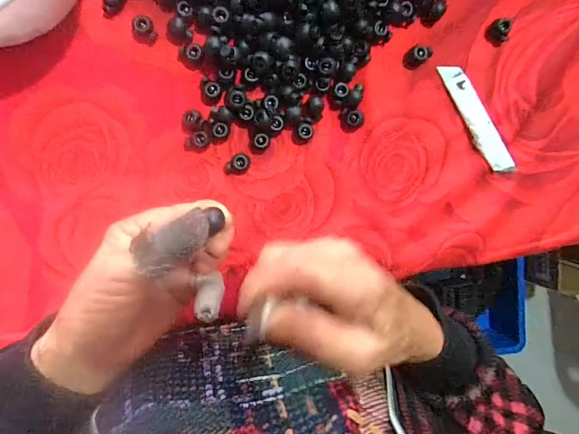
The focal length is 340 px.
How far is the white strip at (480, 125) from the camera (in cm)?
28.2
